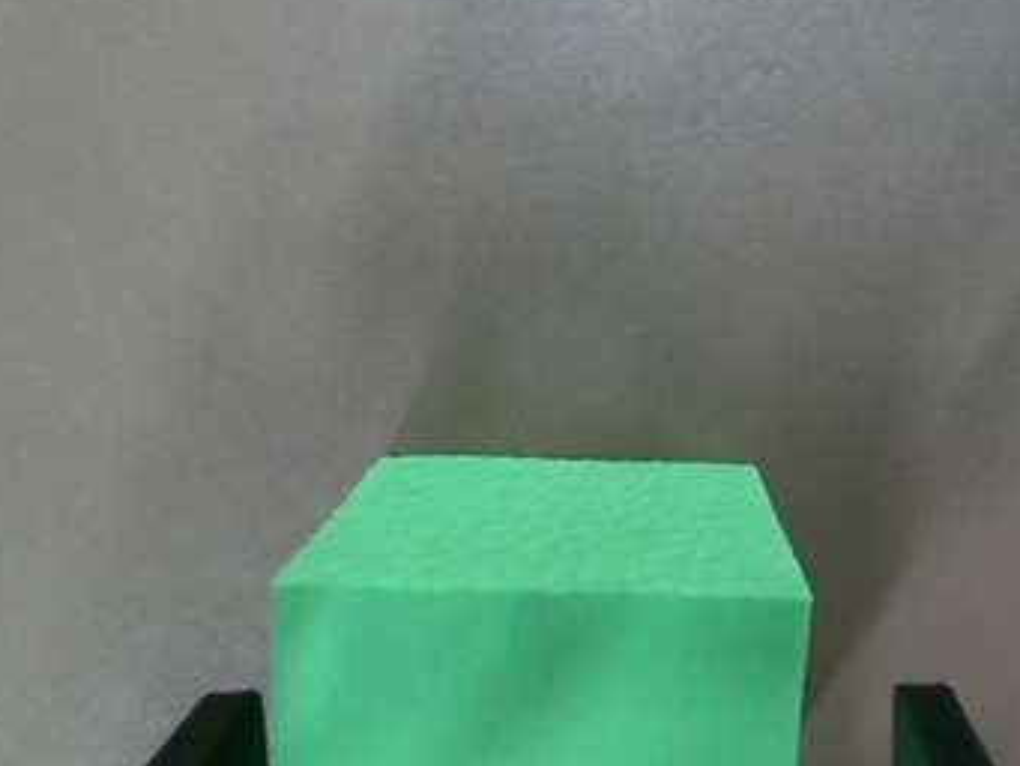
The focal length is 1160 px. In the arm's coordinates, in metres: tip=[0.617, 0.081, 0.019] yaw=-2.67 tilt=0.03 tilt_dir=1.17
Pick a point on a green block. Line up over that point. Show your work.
Green block: pixel (539, 665)
Going straight down, the gripper lands at: (579, 716)
Gap right in the image ≈ -0.001 m
Gap up in the image ≈ 0.022 m
Image right, in the arm's axes = (cos(yaw), sin(yaw)) = (cos(-2.67), sin(-2.67)) = (-0.891, -0.454)
Image up, in the arm's axes = (-sin(yaw), cos(yaw)) = (0.454, -0.891)
Move = gap right × image right + gap up × image up = -0.001 × (-0.891, -0.454) + 0.022 × (0.454, -0.891) = (0.011, -0.019) m
Goal = tip + move = (0.617, 0.081) + (0.011, -0.019) = (0.628, 0.062) m
Distance to move = √(0.011² + (-0.019)²) = 0.022 m
Lined up already (within 0.02 m)? 0.022 ≥ 0.02, so no
